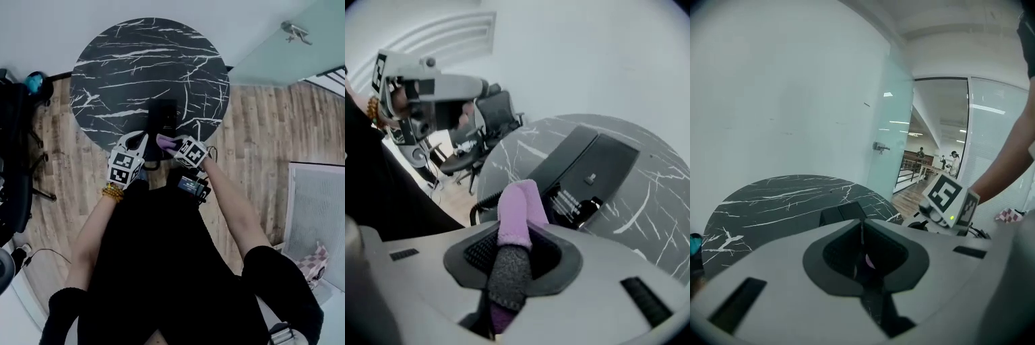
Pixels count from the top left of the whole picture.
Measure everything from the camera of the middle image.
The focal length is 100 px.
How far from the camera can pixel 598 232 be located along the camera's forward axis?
0.125 metres

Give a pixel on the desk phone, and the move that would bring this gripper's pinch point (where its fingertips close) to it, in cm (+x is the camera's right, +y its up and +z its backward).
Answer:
[592, 165], offset (11.7, 6.1, -2.0)

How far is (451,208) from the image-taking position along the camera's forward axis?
1121 millimetres

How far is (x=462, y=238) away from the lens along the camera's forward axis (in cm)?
6.3

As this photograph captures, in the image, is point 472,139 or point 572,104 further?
point 472,139

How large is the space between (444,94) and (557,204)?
191 millimetres

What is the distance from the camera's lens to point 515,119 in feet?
4.664

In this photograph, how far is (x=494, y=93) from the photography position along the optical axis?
1.236m

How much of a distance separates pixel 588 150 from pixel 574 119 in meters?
0.448

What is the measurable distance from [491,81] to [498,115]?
1.897 feet

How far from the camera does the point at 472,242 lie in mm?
61

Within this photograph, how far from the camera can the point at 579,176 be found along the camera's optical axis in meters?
0.133

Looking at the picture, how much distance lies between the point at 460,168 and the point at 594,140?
3.628 feet

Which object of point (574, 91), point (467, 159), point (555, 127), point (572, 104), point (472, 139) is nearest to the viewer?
point (555, 127)

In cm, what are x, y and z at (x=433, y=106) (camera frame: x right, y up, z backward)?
(-12.0, 9.6, -10.4)

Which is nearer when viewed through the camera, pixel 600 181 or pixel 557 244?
pixel 557 244

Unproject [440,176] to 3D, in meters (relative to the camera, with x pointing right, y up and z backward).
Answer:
(-1.440, -0.086, -1.636)

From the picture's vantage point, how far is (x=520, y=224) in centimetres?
9.0

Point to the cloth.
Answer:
(521, 206)
